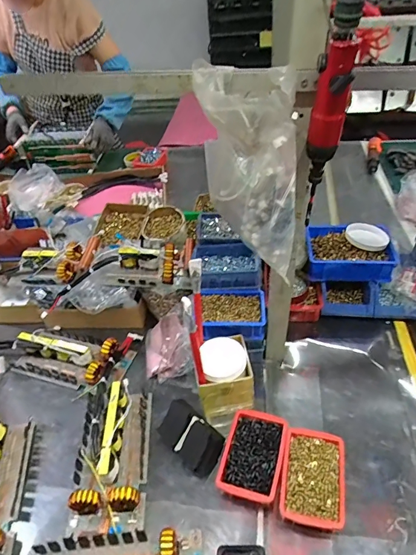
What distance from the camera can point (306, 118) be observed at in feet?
1.66

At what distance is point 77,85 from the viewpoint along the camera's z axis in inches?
19.85

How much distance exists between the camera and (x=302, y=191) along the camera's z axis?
0.58 metres

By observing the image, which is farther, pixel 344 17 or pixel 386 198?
pixel 386 198

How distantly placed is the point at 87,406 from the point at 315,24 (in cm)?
75.0

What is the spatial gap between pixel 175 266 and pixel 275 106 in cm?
57.4

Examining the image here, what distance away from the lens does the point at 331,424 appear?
779 millimetres

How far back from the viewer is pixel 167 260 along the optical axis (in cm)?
92.0

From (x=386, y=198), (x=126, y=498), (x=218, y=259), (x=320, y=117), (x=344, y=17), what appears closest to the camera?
(x=344, y=17)

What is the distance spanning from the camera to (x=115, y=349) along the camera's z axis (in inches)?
36.44

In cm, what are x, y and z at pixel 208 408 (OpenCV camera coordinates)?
(0.2, 25.7, 78.4)

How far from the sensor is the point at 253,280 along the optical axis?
85.1cm

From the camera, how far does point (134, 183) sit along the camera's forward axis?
151.3 cm

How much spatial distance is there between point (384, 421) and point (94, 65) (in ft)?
5.03

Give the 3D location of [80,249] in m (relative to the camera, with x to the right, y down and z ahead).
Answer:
(-0.317, -0.070, 0.992)

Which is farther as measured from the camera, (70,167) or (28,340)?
(70,167)

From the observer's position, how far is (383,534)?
2.072ft

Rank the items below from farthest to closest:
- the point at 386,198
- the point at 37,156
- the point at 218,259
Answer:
the point at 37,156, the point at 386,198, the point at 218,259

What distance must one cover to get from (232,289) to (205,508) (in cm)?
41.1

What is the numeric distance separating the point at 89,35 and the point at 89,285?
1092 millimetres

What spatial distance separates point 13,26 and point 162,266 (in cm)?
124.1

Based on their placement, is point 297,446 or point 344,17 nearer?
point 344,17

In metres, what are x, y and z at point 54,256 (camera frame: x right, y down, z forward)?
(-0.369, -0.050, 0.956)
